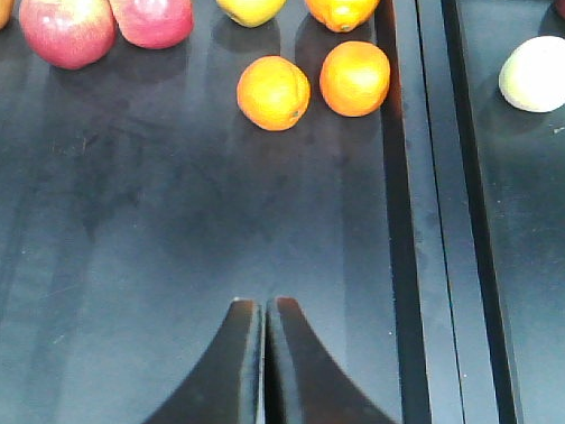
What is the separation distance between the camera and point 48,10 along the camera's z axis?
547mm

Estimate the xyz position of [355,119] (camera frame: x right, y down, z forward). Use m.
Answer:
(0.080, -0.101, 0.608)

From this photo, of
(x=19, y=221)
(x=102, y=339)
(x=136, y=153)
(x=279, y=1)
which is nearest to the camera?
(x=102, y=339)

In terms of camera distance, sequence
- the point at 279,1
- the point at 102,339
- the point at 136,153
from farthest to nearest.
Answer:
the point at 279,1 → the point at 136,153 → the point at 102,339

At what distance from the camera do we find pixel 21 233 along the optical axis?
1.726ft

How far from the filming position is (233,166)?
57.4 cm

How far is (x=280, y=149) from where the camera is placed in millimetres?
587

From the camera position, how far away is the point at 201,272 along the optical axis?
52.3 centimetres

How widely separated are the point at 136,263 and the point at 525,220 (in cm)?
38.1

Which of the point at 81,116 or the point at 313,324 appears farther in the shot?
the point at 81,116

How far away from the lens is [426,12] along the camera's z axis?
59.8 cm

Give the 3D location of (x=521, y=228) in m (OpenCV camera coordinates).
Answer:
(0.234, 0.016, 0.557)

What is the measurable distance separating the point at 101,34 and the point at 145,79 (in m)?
0.07

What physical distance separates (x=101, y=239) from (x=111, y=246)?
12 mm

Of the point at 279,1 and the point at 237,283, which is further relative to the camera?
the point at 279,1

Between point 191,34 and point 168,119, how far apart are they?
122 mm

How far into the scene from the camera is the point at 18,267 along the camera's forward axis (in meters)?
0.51

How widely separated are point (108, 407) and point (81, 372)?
0.04 metres

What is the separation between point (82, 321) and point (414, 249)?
29.8 cm

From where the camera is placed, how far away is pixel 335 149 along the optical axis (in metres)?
0.59

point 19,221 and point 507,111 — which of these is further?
point 507,111

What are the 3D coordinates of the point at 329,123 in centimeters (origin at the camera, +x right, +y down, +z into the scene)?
(5.1, -9.6, 60.4)

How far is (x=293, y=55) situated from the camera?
64.2 cm
